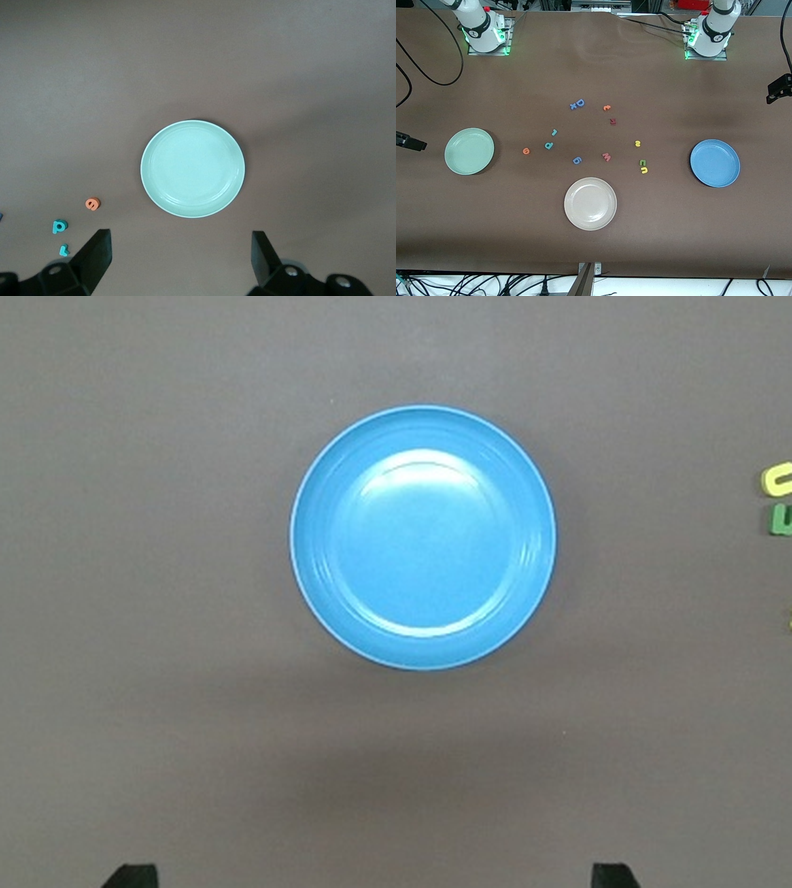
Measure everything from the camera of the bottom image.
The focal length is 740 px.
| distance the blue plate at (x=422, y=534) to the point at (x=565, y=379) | 6 inches |
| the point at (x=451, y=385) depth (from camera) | 22 inches |
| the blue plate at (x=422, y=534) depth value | 22 inches |
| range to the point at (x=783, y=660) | 23 inches |
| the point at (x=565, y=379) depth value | 22 inches |
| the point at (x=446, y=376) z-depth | 22 inches |
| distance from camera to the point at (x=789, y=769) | 23 inches |
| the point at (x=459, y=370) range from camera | 22 inches |
